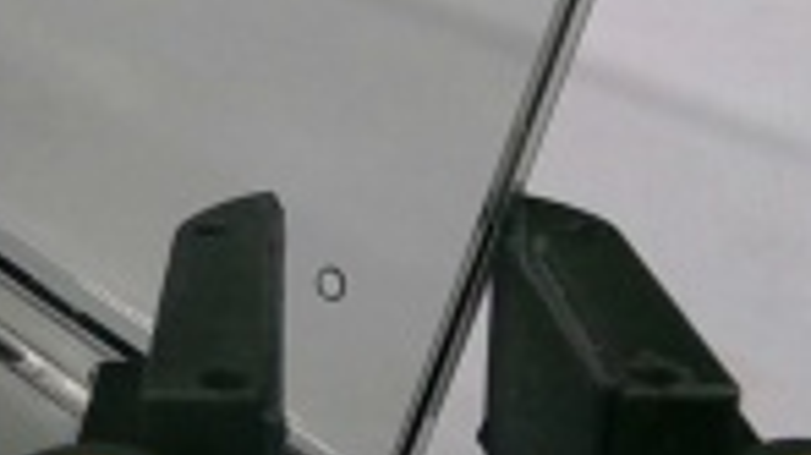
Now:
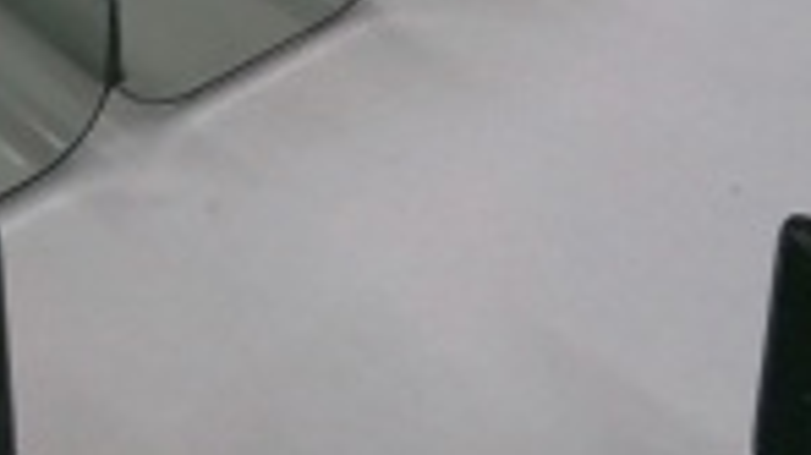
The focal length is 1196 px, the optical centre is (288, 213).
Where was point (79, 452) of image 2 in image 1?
out of view
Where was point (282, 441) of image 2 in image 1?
out of view
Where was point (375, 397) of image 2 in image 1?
out of view
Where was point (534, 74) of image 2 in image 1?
out of view
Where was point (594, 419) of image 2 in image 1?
out of view
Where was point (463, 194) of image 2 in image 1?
out of view
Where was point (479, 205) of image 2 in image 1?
out of view
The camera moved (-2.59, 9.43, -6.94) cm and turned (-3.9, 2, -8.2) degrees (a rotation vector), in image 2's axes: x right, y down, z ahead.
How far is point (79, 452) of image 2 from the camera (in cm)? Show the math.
Match in image 1: out of view, so can't triangulate
Depth by eye ~ 14.0 cm
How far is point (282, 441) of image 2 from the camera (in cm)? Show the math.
Match in image 1: out of view, so can't triangulate
Depth by eye ~ 14.3 cm
